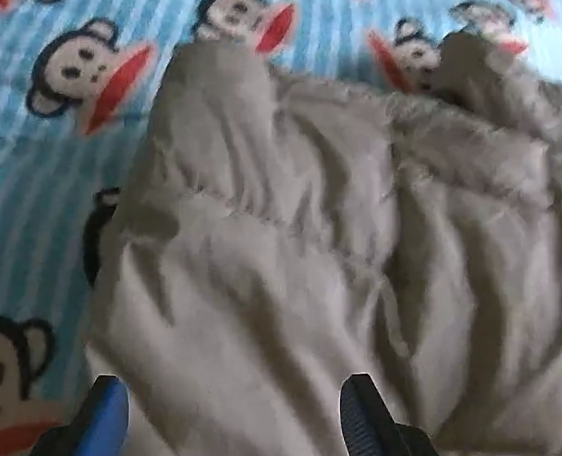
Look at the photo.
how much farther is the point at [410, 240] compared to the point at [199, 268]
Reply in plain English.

Approximately 2.5 centimeters.

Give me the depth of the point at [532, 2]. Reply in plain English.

Depth: 40.9 centimeters.

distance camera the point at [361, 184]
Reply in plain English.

It's roughly 19.7 centimeters from the lens.

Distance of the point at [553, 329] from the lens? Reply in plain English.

Roughly 18.2 centimeters.

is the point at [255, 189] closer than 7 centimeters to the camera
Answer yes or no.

no

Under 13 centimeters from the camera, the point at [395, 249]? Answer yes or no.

no

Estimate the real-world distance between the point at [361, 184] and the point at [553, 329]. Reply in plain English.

Approximately 10.7 centimeters.

